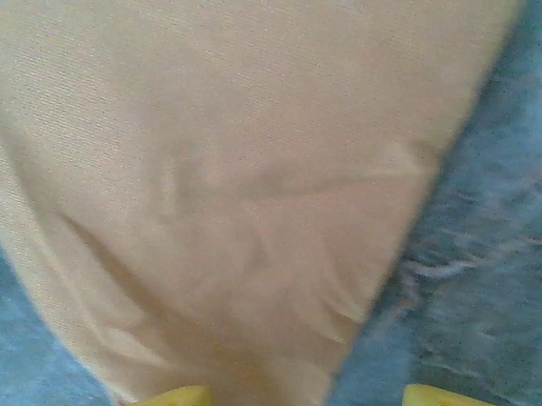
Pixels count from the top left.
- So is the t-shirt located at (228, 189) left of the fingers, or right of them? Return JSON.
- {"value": "left"}
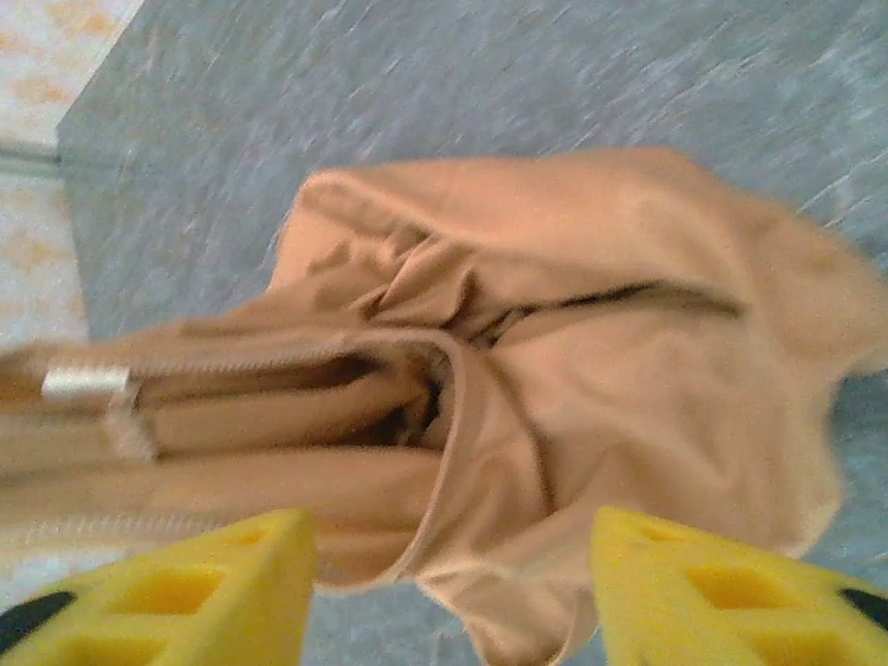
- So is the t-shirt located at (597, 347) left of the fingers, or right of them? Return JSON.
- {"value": "right"}
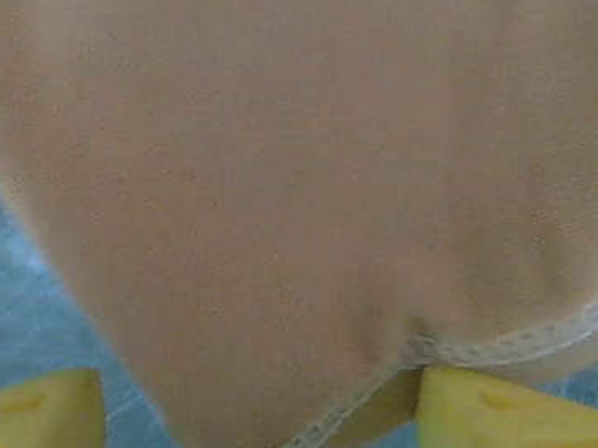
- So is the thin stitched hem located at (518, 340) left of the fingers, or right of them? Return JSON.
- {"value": "right"}
